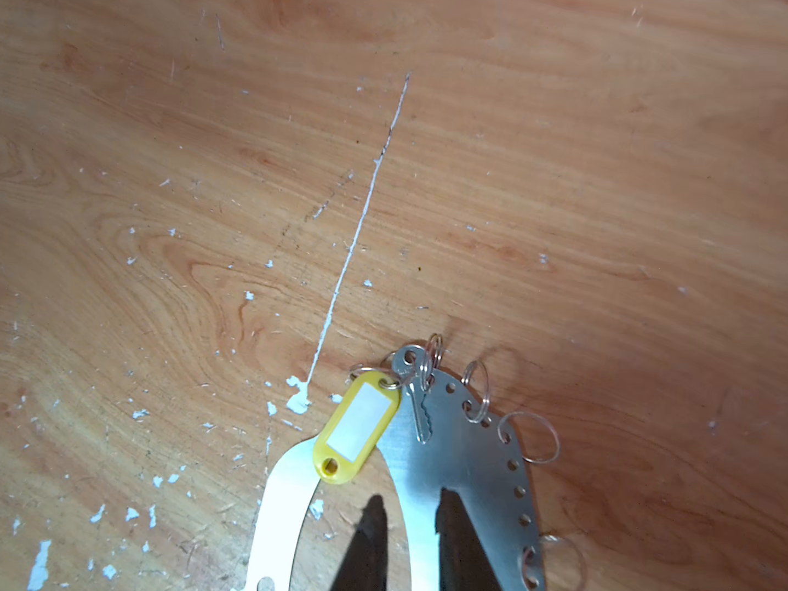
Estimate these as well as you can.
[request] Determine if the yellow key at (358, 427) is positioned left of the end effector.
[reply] yes
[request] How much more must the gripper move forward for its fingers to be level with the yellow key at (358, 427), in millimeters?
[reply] 58
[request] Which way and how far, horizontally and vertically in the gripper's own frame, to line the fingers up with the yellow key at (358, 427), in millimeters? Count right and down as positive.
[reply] (-22, 30)
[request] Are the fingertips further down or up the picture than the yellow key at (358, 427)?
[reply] down
